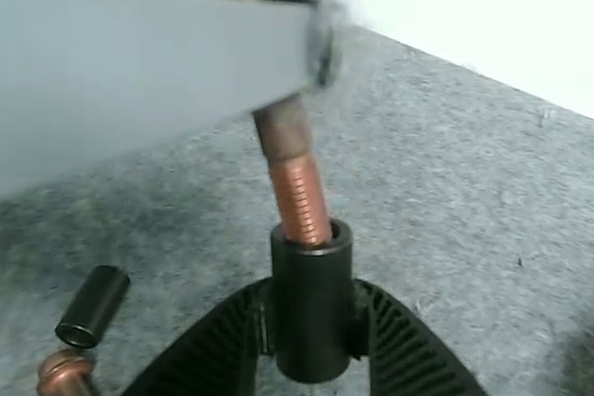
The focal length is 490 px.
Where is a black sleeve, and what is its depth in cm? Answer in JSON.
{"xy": [310, 300], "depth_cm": 10.8}
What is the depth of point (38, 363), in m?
0.20
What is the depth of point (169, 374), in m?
0.09
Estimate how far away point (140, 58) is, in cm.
6.3
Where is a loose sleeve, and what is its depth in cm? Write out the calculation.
Pixel: (93, 306)
Endpoints: (70, 346), (117, 268)
Apparent size = √((117 - 70)² + (346 - 268)²) = 91 px
Actual size ≈ 3.8 cm
Depth = focal length · actual size / apparent size = 490 · 3.8 / 91 = 20.5 cm
